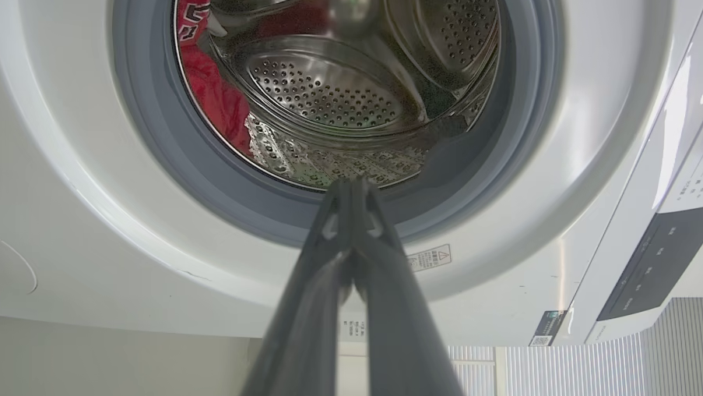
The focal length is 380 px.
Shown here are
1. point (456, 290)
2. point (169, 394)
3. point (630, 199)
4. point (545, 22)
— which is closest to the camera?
point (545, 22)

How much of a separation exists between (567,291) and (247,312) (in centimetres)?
34.2

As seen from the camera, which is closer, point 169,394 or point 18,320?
point 18,320

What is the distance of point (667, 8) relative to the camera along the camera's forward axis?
0.755 ft

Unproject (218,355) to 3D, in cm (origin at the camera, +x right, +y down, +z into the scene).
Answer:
(-43.4, 51.1, 129.1)

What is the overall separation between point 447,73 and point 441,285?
1.258ft

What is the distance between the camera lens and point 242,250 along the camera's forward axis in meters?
0.410

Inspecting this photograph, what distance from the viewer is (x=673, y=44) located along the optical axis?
0.242 m

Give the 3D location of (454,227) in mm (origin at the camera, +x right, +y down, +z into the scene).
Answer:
(100, 29, 373)

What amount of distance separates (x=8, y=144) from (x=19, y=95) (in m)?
0.054

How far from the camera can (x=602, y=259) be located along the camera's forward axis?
0.368m

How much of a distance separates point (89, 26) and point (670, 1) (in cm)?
40.7

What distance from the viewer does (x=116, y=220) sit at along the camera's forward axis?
37.4cm

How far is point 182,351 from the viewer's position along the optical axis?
3.462 ft

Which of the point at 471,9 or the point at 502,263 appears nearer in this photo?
the point at 502,263

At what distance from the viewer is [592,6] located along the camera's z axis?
9.65 inches

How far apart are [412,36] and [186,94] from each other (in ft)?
1.283

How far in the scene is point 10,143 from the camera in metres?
0.320

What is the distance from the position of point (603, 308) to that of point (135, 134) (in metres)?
0.503

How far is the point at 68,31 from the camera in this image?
0.279m

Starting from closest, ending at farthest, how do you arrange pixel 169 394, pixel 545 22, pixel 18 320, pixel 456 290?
pixel 545 22 < pixel 456 290 < pixel 18 320 < pixel 169 394

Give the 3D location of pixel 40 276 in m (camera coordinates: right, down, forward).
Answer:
(-0.349, 0.088, 0.433)

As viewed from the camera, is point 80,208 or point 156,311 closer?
point 80,208
